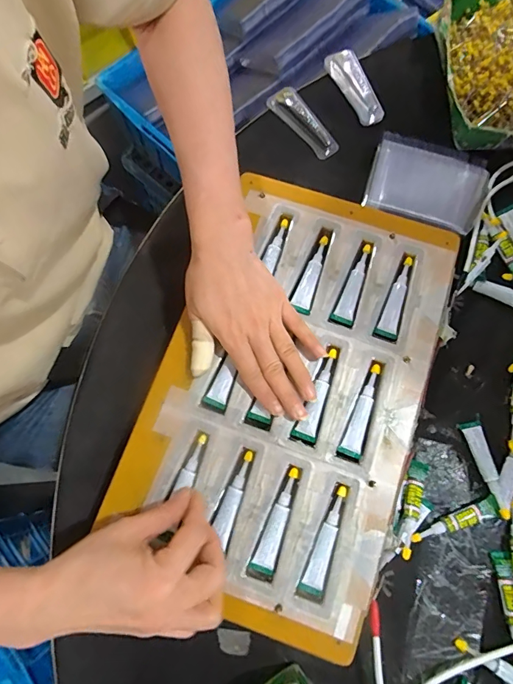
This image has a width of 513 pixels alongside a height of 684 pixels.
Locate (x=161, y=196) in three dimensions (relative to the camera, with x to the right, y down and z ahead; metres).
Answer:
(-0.188, -0.289, 0.825)

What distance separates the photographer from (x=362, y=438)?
365mm

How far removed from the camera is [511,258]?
432 millimetres

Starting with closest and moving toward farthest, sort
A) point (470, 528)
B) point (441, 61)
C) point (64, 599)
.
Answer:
1. point (64, 599)
2. point (470, 528)
3. point (441, 61)

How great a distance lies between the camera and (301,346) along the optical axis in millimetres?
371

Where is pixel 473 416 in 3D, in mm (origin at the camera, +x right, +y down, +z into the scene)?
(211, 72, 405)

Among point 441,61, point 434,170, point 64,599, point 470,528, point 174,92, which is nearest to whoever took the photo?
point 64,599

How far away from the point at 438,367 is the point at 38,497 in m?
1.003

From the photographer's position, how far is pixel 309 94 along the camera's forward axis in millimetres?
514

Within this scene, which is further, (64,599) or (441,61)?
(441,61)

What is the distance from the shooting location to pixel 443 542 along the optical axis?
0.373 metres

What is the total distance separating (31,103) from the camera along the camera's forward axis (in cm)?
21.5

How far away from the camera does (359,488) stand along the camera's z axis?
0.349 metres

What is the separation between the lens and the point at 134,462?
35.6 cm

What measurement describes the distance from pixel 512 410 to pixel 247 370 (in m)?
0.263

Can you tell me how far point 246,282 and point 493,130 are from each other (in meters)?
0.345

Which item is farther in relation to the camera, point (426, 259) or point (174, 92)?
point (426, 259)

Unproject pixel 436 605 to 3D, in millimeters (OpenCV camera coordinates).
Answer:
(157, 230, 362)

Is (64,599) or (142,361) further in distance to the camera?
(142,361)

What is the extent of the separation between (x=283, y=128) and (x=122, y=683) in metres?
0.587

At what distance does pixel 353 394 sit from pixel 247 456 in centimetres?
10.9

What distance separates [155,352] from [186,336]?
51mm

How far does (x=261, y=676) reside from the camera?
349mm
